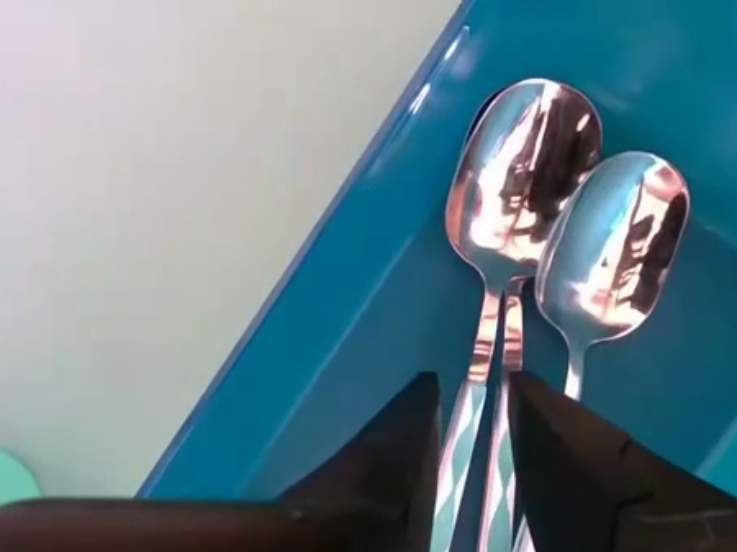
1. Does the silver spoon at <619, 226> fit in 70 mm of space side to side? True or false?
True
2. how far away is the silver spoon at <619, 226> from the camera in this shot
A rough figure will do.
Roughly 13 cm.
